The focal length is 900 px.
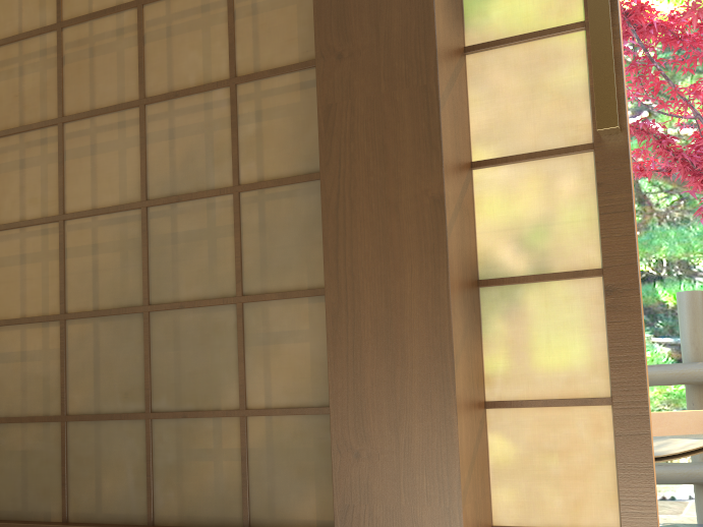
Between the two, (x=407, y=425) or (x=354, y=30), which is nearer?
(x=407, y=425)

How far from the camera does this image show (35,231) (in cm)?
226

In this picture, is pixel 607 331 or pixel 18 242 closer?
pixel 607 331

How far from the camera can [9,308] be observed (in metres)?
2.27

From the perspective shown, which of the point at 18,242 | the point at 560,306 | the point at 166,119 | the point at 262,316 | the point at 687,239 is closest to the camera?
the point at 560,306

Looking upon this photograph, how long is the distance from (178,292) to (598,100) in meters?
0.99

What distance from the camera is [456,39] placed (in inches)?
74.9

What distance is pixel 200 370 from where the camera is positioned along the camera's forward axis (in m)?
2.01

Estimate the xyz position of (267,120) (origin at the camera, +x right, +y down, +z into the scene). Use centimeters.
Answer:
(-19, -32, 202)

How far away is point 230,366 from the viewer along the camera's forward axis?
1.98m

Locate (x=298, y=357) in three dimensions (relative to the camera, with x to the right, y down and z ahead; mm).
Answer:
(-113, 201, 1918)

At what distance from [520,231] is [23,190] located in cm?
127

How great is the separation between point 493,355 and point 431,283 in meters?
0.25

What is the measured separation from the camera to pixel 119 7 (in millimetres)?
2220

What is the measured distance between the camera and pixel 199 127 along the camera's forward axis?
6.86 feet

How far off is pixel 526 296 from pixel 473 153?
0.32 metres

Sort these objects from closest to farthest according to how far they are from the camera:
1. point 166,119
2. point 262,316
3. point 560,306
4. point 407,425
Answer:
point 407,425 → point 560,306 → point 262,316 → point 166,119

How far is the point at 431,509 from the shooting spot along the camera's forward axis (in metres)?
1.66

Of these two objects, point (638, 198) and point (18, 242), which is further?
point (638, 198)

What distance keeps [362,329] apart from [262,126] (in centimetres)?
55

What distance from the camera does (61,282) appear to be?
220 centimetres

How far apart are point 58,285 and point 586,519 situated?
52.9 inches

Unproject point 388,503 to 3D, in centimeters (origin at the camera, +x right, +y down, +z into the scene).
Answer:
(7, 45, 170)
